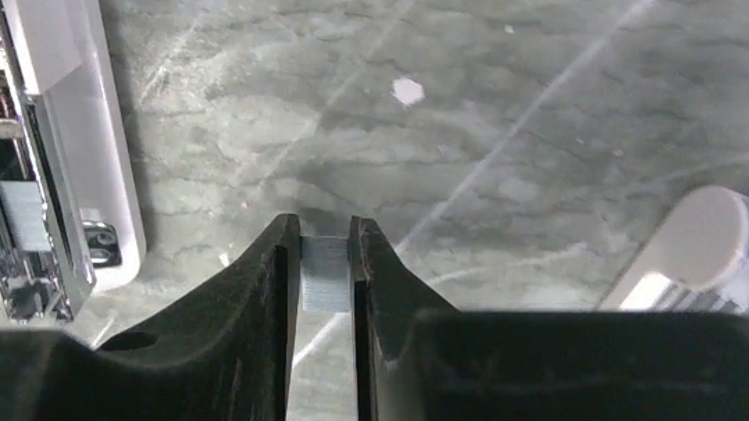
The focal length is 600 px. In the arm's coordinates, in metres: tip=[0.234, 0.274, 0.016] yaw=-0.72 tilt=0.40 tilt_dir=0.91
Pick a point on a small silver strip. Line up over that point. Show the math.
Small silver strip: pixel (323, 282)
Where the gripper would land: (329, 211)
Offset right in the picture ≈ -0.002 m
Offset up in the picture ≈ -0.022 m
Picture right, in the arm's axes = (cos(yaw), sin(yaw)) = (cos(-0.72), sin(-0.72)) = (0.752, -0.659)
Picture up, in the arm's axes = (-sin(yaw), cos(yaw)) = (0.659, 0.752)
Move = offset right × picture right + offset up × picture up = -0.002 × (0.752, -0.659) + (-0.022) × (0.659, 0.752) = (-0.016, -0.015) m
New position = tip + move = (0.234, 0.274) + (-0.016, -0.015) = (0.218, 0.259) m
Length of the move = √((-0.016)² + (-0.015)²) = 0.022 m
Lined up already (within 0.02 m)? 0.022 ≥ 0.02, so no
